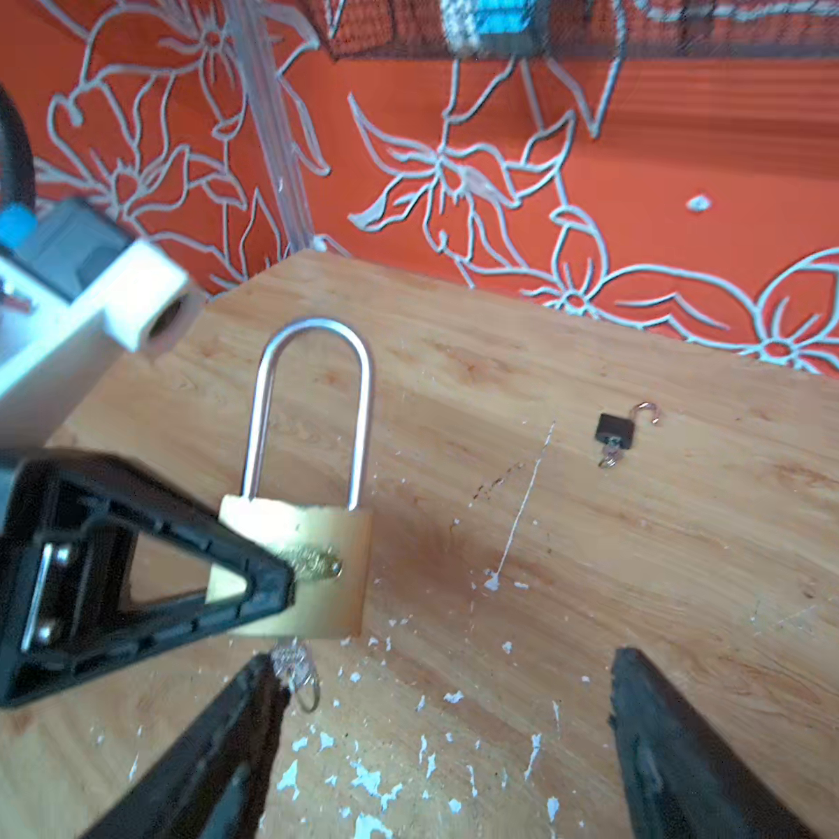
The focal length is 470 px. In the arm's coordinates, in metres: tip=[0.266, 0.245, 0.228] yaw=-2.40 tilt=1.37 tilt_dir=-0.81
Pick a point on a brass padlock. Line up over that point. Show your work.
Brass padlock: at (316, 537)
Going straight down, the gripper lands: below the image
Gap right in the image ≈ -0.052 m
Gap up in the image ≈ 0.067 m
Image right, in the arm's axes = (cos(yaw), sin(yaw)) = (cos(-2.40), sin(-2.40)) = (-0.737, -0.675)
Image up, in the arm's axes = (-sin(yaw), cos(yaw)) = (0.675, -0.737)
Move = gap right × image right + gap up × image up = -0.052 × (-0.737, -0.675) + 0.067 × (0.675, -0.737) = (0.084, -0.014) m
Target = tip + move = (0.266, 0.245) + (0.084, -0.014) = (0.350, 0.231) m
Distance to move = √(0.084² + (-0.014)²) = 0.085 m
Lined up before the move (within 0.02 m)? 0.085 ≥ 0.02, so no
